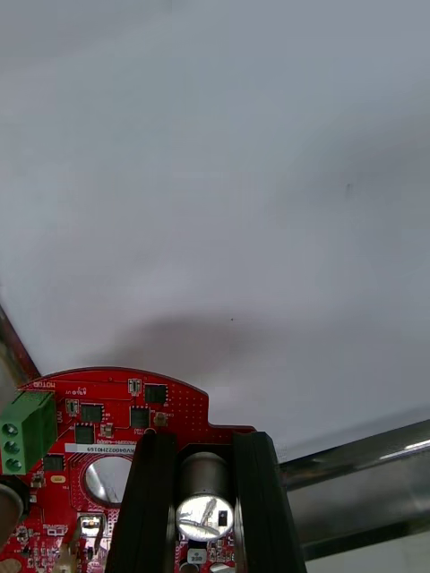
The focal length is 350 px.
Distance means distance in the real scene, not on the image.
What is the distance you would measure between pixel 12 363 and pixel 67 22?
0.126 meters

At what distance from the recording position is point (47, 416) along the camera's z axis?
101 millimetres

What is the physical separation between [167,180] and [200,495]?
0.324 feet

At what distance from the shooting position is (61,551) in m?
0.109

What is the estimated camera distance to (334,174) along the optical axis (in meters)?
0.127

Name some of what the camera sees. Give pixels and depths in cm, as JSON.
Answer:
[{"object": "held round red circuit board", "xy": [116, 406], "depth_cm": 10.5}]

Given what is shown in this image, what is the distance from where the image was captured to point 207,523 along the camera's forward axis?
0.089 meters

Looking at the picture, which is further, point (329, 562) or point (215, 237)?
point (329, 562)

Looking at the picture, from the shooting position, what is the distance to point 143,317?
5.61 inches

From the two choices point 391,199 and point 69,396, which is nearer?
point 69,396

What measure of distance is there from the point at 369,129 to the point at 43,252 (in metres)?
0.127

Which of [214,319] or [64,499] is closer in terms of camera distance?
[64,499]

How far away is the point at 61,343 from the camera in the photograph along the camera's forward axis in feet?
0.477

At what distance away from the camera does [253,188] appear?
5.04 inches

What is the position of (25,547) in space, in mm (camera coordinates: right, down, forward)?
(-57, 85, 110)

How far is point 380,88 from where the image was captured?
118 millimetres

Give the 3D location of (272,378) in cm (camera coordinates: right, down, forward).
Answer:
(2.9, 4.3, 15.2)

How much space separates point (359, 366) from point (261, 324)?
0.159ft
